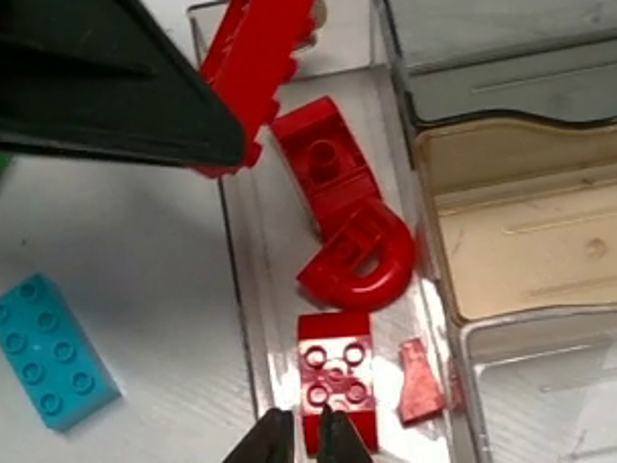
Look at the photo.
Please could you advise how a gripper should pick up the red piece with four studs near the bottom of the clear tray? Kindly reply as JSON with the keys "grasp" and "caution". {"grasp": "Close the fingers on two opposite sides of the piece and lift straight up.", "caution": "Avoid bumping the tray walls or the neighbouring red pieces."}
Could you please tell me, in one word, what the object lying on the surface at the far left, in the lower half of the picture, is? Brick
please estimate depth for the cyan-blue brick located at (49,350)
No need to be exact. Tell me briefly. About 0.34 m.
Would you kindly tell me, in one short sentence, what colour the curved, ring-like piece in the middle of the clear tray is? The curved piece is red.
